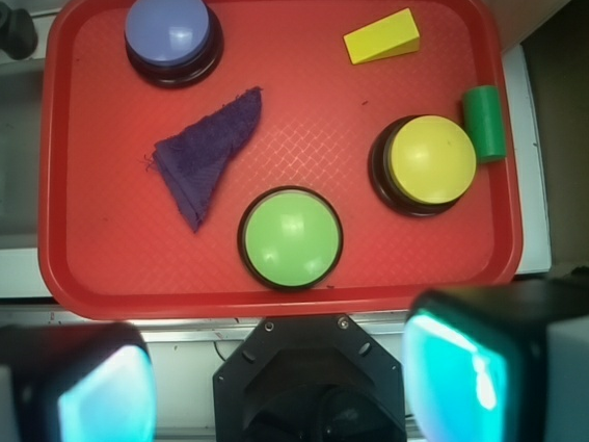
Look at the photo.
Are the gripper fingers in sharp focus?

No, the gripper fingers at the bottom look blurry.

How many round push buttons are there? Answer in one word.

Three

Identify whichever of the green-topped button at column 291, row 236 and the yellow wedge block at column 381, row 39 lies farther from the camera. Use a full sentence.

Comparing the yellow wedge block at column 381, row 39 and the green-topped button at column 291, row 236, the more distant object is the yellow wedge block.

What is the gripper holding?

Nothing

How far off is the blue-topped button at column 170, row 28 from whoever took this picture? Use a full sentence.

From the look of it, the blue-topped button at column 170, row 28 is 11.6 in from the camera.

